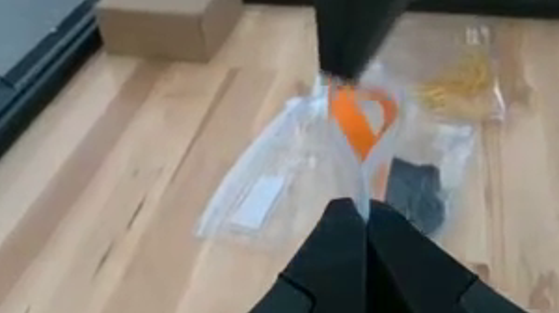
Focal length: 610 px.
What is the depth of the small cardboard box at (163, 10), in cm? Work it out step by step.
Actual size: about 13.7 cm
Opposite edges: (97, 7), (241, 14)
Size in the image = sqrt((241 - 97)^2 + (14 - 7)^2) = 144 px
Depth = focal length * actual size / size in the image = 610 * 13.7 / 144 = 58.0 cm
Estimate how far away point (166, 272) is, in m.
0.37
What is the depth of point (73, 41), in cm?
56.3
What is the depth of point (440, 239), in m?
0.38
